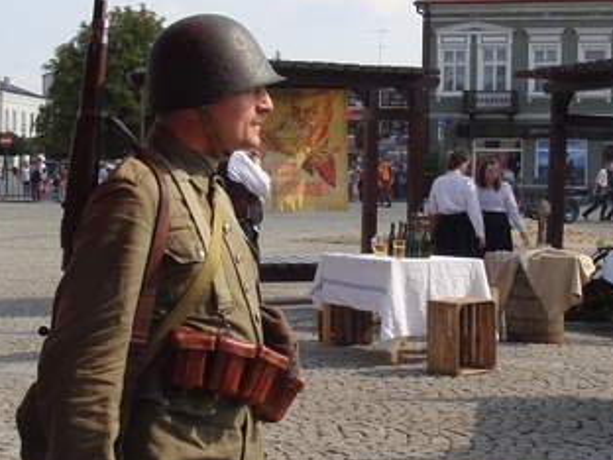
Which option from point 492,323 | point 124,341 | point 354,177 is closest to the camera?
point 124,341

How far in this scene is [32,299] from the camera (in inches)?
642

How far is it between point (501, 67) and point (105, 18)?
202 ft

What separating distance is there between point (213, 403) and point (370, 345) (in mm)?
9617

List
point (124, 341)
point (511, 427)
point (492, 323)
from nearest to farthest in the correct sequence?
point (124, 341)
point (511, 427)
point (492, 323)

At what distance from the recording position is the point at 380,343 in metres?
11.2

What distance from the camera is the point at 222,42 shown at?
9.56 feet

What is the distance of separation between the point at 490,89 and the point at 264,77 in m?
61.7

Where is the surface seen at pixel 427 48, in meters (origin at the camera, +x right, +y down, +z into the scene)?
(5.45, -8.19, 64.55)

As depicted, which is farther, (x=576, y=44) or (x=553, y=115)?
(x=576, y=44)

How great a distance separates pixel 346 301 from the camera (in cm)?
1195

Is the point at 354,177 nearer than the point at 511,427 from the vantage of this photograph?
No

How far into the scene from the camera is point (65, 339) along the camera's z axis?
2.69 m

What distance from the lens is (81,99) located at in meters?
3.16

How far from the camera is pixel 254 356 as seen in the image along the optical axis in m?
2.88

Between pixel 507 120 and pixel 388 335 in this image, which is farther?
pixel 507 120

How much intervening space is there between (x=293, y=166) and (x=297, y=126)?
0.42 metres

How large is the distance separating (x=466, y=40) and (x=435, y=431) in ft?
187

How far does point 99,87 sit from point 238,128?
14.6 inches

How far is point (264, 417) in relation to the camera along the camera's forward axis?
301 centimetres

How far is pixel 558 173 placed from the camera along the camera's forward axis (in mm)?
15261

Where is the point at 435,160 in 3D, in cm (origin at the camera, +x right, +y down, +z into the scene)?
(532, -288, 5914)

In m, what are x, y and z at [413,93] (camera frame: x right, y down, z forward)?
(1.13, -1.43, 15.04)
